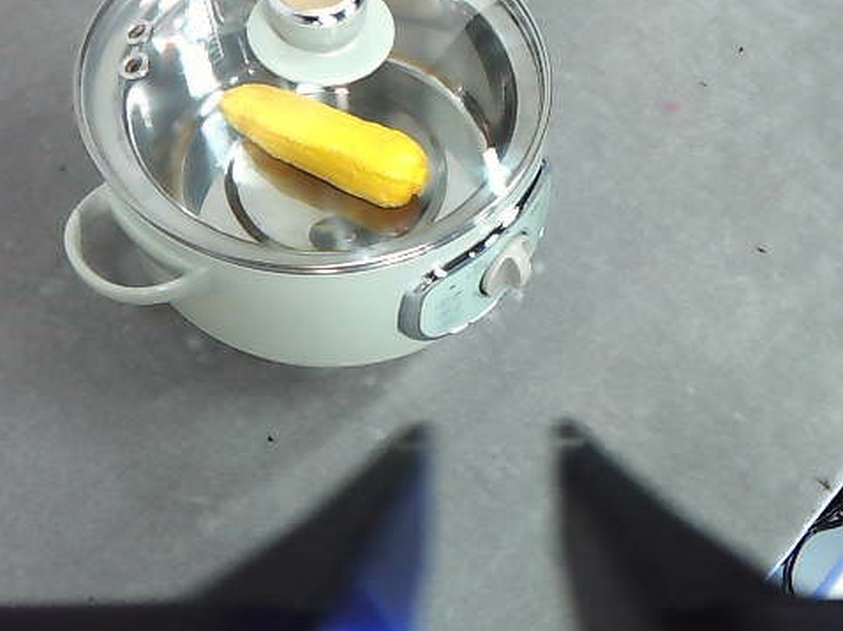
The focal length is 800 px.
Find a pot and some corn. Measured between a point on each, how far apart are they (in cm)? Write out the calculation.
Pot: at (300, 326), depth ≈ 41.6 cm
Corn: at (327, 143), depth ≈ 45.6 cm
Gap across the image ≈ 10.3 cm
Depth gap = 45.6 - 41.6 = 4.0 cm
Total distance = √(gap across the image² + depth gap²) = √(10.3² + 4.0²) = 11.0 cm
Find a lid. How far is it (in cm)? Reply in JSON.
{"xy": [452, 27], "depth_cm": 48.4}
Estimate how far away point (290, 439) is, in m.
0.47
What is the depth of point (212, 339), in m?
0.49
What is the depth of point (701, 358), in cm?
51.2
